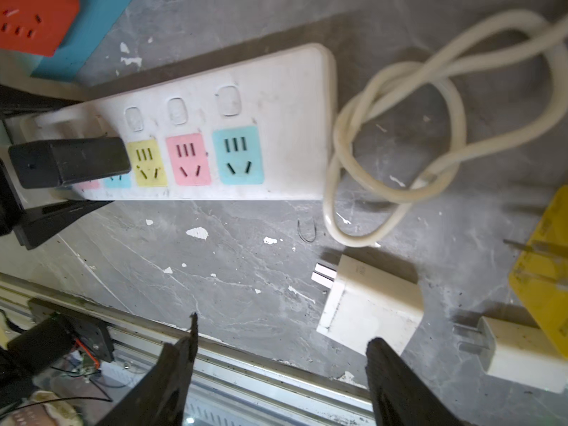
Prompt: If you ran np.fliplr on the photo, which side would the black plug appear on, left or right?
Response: right

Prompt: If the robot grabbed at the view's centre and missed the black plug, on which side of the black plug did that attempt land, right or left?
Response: right

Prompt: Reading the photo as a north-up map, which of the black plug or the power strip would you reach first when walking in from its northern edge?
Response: the power strip

